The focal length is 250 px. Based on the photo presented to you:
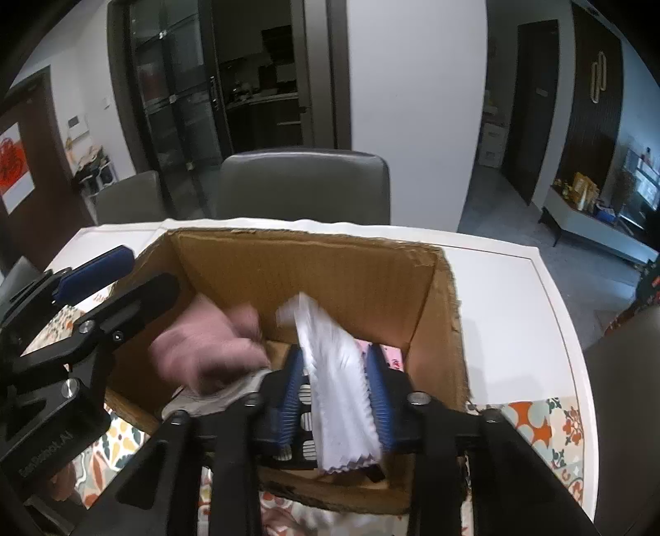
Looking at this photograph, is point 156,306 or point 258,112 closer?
point 156,306

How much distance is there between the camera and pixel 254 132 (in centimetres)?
282.0

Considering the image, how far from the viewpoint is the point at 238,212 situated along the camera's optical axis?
49.4cm

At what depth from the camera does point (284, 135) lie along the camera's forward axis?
2791mm

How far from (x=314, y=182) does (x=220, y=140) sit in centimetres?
117.4

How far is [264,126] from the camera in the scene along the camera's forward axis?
2739mm

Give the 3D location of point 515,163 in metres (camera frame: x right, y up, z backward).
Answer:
(2.070, 1.381, -2.103)

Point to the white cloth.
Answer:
(334,384)

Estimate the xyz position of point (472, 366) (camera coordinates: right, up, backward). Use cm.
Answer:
(15.5, -9.2, -24.3)

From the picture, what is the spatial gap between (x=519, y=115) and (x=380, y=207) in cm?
301.1

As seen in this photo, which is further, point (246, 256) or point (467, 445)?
point (246, 256)

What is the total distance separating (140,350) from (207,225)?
35.8 centimetres

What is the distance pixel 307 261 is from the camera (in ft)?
0.590

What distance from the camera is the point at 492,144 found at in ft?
7.588

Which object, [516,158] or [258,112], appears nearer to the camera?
[516,158]

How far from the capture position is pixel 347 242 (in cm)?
16.4

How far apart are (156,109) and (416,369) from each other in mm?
1918

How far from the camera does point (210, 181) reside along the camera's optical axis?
1466 millimetres
